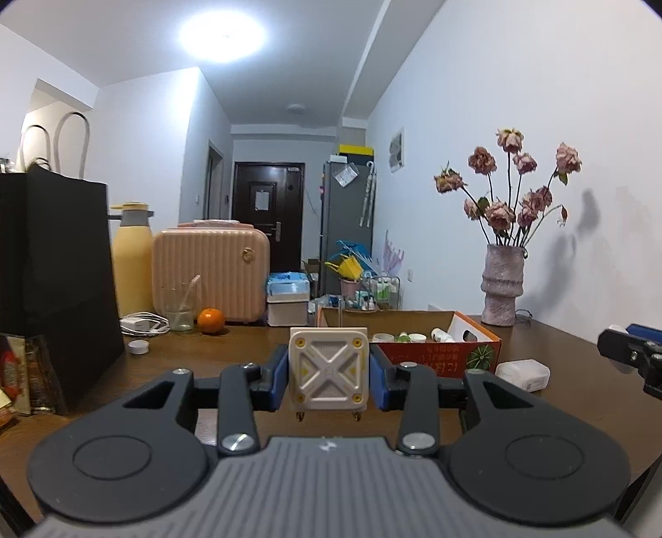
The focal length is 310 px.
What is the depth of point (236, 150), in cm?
464.5
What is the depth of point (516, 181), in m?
0.974
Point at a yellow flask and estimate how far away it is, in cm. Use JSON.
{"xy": [132, 265], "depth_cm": 66.9}
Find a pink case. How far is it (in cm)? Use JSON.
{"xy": [211, 271], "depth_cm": 69.9}
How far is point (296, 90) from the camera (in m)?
3.224
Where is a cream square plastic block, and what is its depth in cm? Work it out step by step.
Position in the image: (328, 369)
Opposite edges: (329, 327), (329, 410)
Span in the image = 410 − 327 = 83 px
Physical span ≈ 3.7 cm
Depth = focal length × physical span ÷ span in the image = 310 × 3.7 ÷ 83 = 13.8 cm
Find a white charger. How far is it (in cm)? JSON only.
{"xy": [523, 373], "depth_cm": 40.2}
